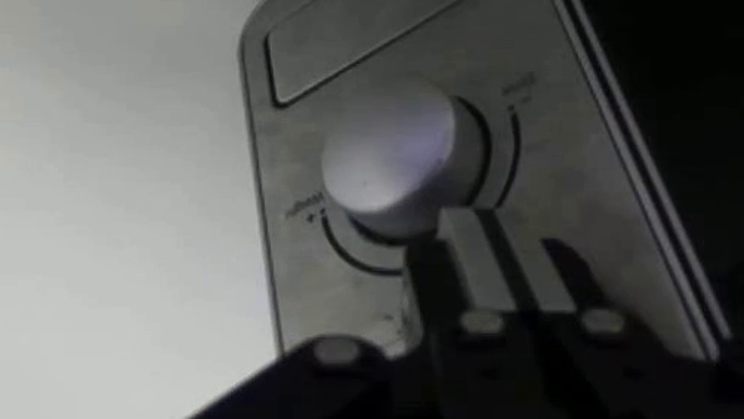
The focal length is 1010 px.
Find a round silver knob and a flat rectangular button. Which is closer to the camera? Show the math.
Round silver knob: pixel (398, 156), depth: about 19.3 cm
Flat rectangular button: pixel (382, 6), depth: about 23.0 cm
Depths: 19.3 < 23.0
Closer: round silver knob
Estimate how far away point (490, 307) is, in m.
0.136
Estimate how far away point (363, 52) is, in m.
0.226
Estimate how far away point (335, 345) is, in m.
0.125
